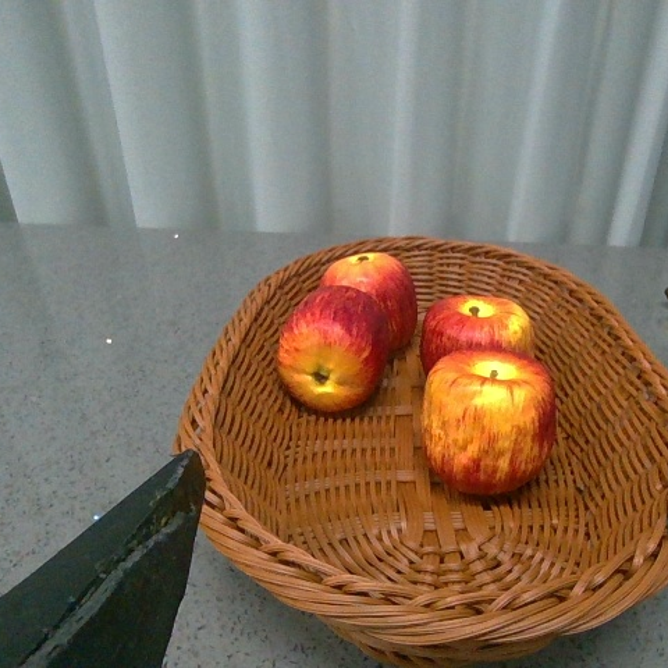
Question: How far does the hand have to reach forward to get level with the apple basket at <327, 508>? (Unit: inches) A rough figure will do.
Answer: It's 5 inches.

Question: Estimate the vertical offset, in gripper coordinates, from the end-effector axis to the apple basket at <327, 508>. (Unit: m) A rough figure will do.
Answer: The gripper should go 0.14 meters down.

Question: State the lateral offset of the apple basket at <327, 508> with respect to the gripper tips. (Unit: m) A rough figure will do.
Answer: It's 0.03 meters to the left.

